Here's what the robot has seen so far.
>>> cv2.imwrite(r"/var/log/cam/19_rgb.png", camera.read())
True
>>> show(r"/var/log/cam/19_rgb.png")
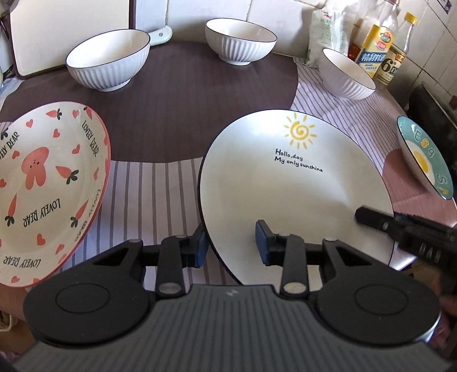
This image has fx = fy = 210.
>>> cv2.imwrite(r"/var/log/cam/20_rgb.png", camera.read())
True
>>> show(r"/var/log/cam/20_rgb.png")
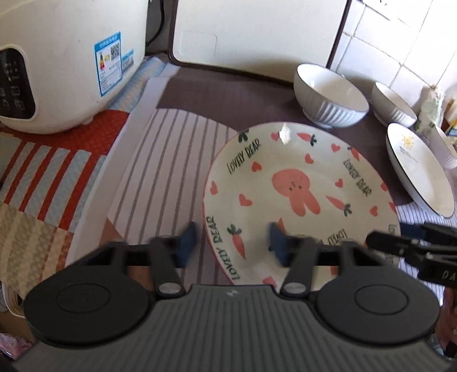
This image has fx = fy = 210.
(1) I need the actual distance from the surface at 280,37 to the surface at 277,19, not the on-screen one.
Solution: 3.2 centimeters.
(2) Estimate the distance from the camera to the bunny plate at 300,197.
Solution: 19.7 centimeters.
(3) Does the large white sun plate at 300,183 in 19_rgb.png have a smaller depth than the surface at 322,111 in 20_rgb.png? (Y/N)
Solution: Y.
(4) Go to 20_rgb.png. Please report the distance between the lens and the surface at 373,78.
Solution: 35.8 centimeters.
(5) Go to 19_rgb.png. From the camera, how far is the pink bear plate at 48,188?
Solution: 14.9 centimeters.
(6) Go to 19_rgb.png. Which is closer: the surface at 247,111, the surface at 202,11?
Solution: The surface at 247,111.
